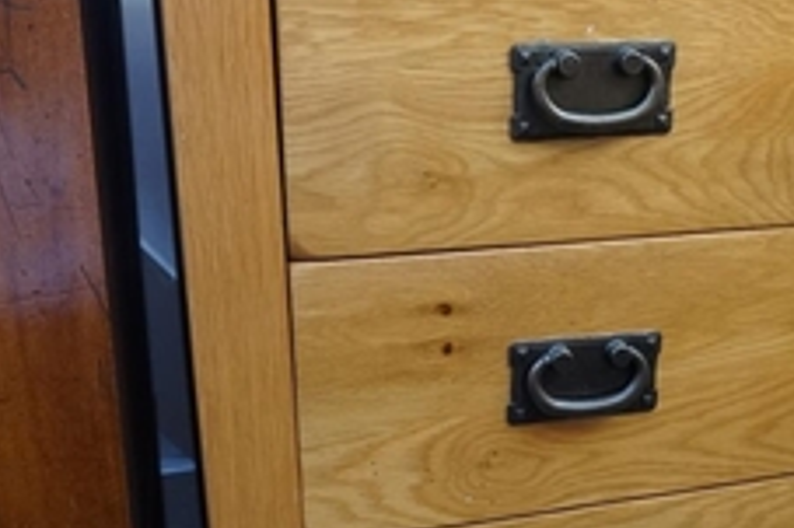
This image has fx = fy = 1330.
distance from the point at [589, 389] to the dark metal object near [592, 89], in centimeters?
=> Roughly 18 cm in a straight line.
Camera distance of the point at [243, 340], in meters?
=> Its depth is about 0.73 m.
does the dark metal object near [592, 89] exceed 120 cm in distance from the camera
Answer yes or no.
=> no
